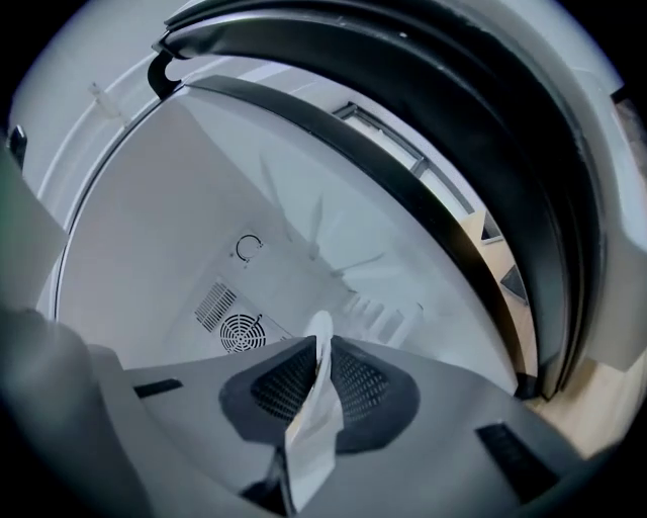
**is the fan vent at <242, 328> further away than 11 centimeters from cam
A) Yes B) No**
A)

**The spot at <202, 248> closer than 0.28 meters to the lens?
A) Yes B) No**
A)

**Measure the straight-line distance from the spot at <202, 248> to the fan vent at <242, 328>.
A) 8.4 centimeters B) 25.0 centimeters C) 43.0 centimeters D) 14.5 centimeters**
D)

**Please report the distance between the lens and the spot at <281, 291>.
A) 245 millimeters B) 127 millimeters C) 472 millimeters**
A)

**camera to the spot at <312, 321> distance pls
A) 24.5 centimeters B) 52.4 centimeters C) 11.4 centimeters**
A)

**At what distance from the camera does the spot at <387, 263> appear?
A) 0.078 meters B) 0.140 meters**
A)

